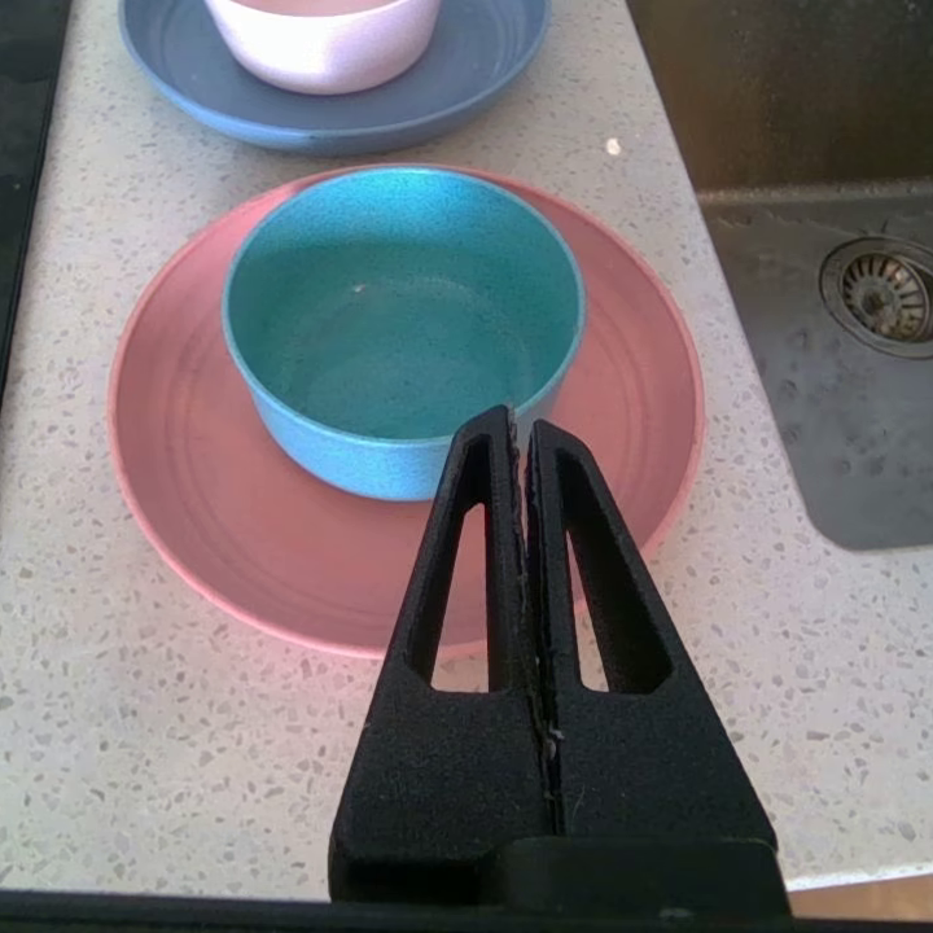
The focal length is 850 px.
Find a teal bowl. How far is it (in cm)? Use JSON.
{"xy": [402, 280], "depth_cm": 31.9}
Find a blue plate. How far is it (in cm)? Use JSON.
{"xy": [384, 118], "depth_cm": 38.0}
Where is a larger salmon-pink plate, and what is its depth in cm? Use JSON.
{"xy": [292, 548], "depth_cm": 28.1}
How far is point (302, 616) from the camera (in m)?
0.261
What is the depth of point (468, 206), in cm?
29.8
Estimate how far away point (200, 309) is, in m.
0.316
